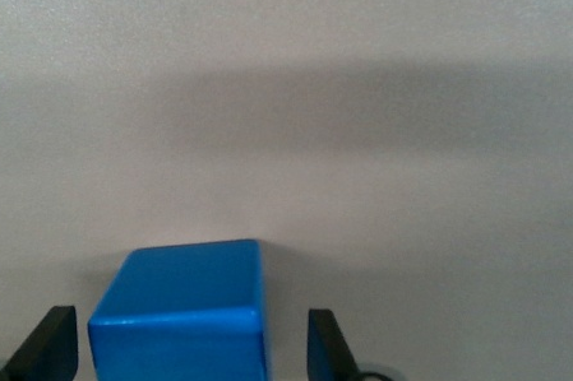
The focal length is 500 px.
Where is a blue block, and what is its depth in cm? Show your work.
Location: (179, 319)
Endpoints: (93, 359), (266, 345)
Apparent size = √((266 − 93)² + (359 − 345)²) = 174 px
Actual size ≈ 4.7 cm
Depth = focal length × actual size / apparent size = 500 × 4.7 / 174 = 13.5 cm
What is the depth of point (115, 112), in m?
0.170
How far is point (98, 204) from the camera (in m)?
0.177
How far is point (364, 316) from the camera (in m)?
0.182
